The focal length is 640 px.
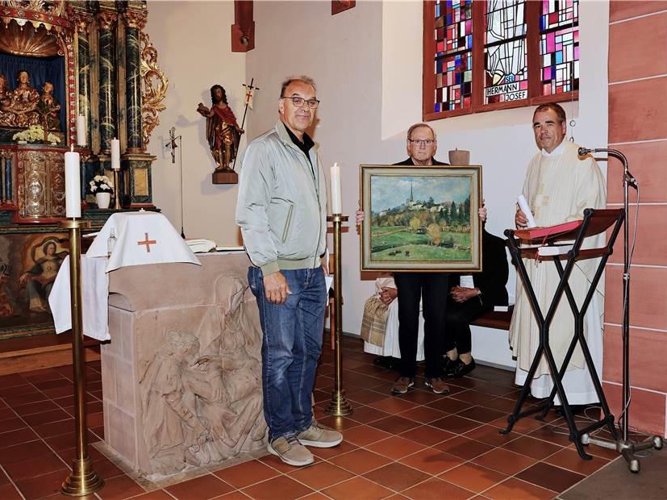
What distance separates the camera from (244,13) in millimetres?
8739

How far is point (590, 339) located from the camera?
4227 mm

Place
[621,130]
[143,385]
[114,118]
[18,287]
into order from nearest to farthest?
[143,385]
[621,130]
[18,287]
[114,118]

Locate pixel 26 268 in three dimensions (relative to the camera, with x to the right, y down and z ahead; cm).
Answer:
(-293, 18, 617)

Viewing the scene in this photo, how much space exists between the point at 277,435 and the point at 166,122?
19.2 ft

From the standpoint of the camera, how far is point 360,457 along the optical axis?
139 inches

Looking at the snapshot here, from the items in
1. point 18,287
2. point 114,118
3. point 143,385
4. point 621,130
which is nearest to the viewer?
point 143,385

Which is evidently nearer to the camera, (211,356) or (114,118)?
(211,356)

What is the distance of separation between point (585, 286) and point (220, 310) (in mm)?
2333

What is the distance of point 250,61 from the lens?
8.86 meters

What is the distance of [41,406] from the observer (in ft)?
15.1

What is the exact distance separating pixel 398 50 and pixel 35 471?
17.1ft

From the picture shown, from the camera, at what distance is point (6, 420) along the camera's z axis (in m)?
4.31

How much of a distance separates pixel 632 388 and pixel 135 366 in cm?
290

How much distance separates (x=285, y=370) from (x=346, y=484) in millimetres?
656

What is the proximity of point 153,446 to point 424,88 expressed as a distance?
4.87 meters

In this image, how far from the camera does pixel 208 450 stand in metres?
3.48

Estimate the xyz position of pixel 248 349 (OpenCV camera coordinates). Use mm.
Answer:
(-486, 572, 3690)

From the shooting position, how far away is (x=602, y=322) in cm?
419

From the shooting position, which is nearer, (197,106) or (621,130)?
(621,130)

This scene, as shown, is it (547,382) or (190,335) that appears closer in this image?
(190,335)

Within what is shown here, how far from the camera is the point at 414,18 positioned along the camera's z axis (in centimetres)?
681

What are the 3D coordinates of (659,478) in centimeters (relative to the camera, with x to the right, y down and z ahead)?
(161, 113, 315)
